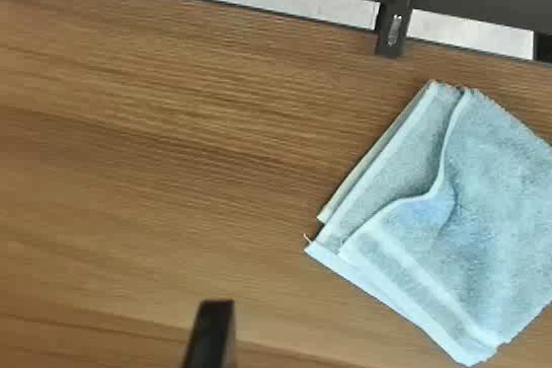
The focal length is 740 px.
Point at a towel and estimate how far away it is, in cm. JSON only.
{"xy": [507, 211], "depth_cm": 55.3}
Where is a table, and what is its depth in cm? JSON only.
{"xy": [73, 160], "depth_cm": 59.5}
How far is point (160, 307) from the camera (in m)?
0.645
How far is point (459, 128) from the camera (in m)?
0.538
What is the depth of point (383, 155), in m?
0.555
